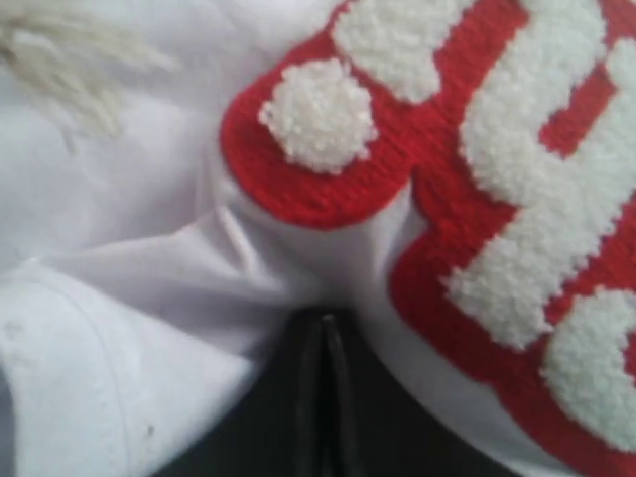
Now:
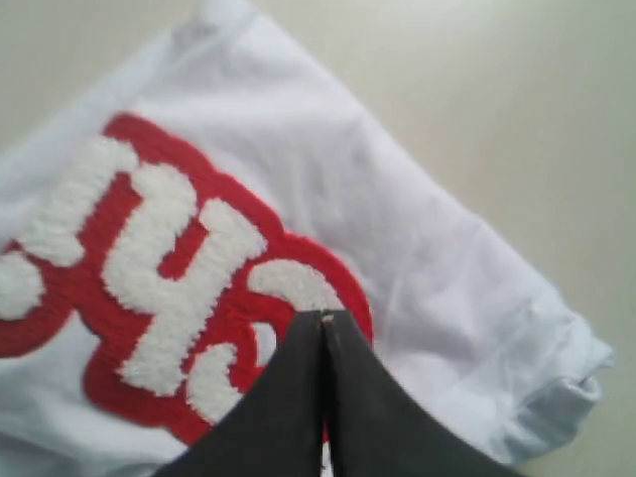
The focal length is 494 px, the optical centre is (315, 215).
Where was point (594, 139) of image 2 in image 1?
out of view
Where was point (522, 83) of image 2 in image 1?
out of view
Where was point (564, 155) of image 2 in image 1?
out of view
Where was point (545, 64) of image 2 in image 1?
out of view
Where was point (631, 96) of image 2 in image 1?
out of view
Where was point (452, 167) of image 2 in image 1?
out of view
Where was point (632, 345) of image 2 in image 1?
out of view
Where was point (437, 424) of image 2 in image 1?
on the gripper
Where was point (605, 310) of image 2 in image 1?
out of view
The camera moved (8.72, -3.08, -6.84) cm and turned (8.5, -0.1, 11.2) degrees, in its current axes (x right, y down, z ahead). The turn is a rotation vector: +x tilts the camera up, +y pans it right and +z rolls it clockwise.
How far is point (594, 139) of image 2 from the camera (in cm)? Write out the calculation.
Match in image 1: out of view, so can't triangulate
Depth by eye ≈ 27.4 cm
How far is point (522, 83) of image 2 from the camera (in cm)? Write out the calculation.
Match in image 1: out of view, so can't triangulate
Depth by eye ≈ 26.6 cm
